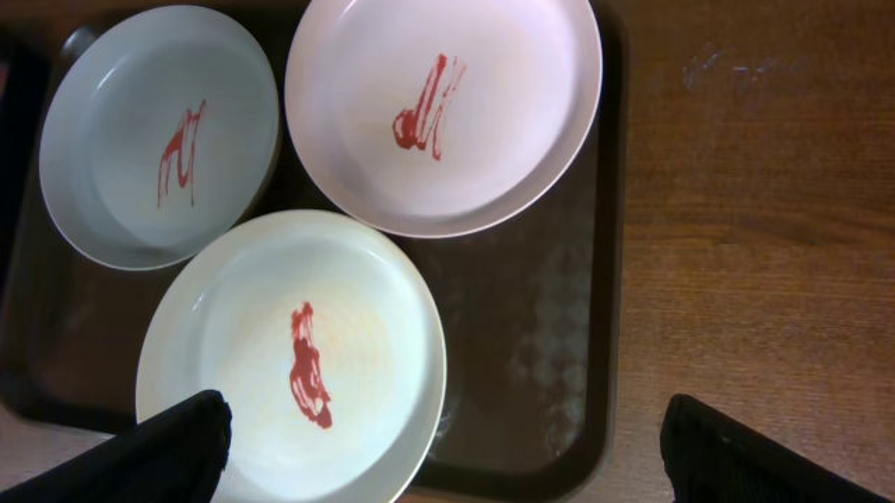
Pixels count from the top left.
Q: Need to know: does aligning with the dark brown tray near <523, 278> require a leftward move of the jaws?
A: no
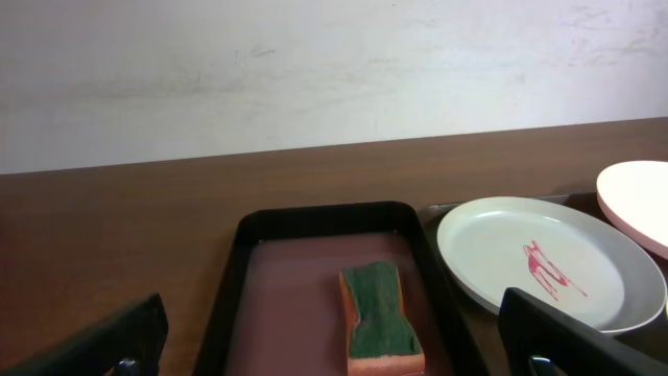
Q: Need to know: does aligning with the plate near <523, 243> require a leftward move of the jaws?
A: no
